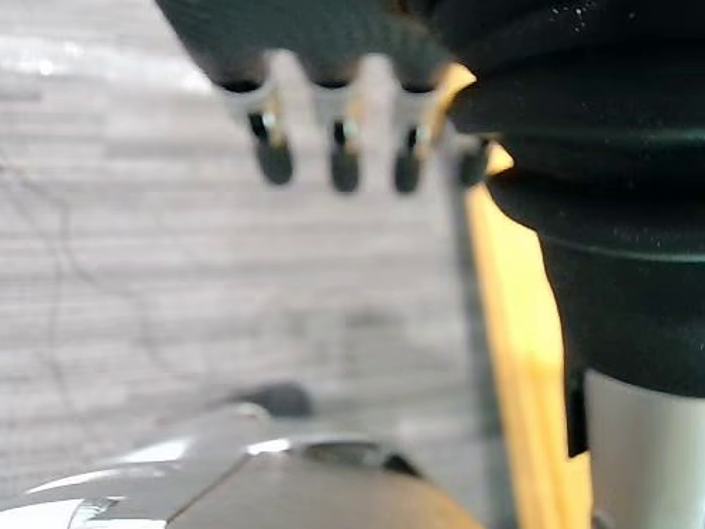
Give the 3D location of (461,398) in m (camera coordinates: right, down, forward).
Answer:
(0.152, 0.187, 0.590)

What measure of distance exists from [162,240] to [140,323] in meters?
0.113

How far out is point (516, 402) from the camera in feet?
1.434

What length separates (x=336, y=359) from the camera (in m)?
0.571

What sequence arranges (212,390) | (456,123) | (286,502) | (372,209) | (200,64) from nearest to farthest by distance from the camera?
1. (456,123)
2. (200,64)
3. (286,502)
4. (212,390)
5. (372,209)

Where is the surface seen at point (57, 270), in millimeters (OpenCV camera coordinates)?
(-366, 7, 537)

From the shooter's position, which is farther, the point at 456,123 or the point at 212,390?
the point at 212,390

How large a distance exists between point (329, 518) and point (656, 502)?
90 millimetres

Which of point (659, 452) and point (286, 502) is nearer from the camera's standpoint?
point (659, 452)

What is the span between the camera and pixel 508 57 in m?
0.064

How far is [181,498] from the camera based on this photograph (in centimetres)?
16.3

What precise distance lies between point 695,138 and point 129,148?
67.0 centimetres

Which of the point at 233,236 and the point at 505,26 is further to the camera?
the point at 233,236

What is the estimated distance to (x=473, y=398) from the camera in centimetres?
59.3

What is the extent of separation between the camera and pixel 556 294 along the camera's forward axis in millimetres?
79

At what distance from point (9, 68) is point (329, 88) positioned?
704mm

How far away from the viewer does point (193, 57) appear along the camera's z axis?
102mm

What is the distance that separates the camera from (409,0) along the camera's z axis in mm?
73

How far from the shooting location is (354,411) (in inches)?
21.88

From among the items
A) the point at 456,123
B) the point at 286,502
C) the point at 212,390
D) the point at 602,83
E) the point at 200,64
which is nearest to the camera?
the point at 602,83

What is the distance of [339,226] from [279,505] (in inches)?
20.19

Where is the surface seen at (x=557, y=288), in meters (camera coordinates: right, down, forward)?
(0.037, 0.004, 0.077)

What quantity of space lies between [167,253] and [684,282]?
0.588 meters
